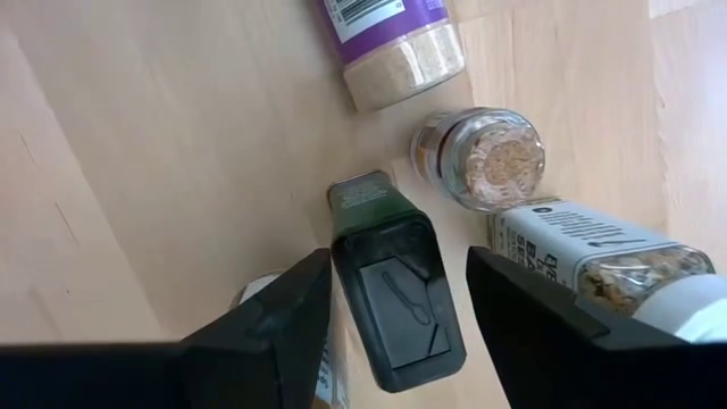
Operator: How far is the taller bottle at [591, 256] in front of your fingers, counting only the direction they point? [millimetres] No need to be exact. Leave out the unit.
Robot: 17
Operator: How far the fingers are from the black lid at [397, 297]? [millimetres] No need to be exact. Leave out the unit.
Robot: 10
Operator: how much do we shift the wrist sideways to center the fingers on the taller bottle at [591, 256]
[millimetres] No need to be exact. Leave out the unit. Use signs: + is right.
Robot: 68
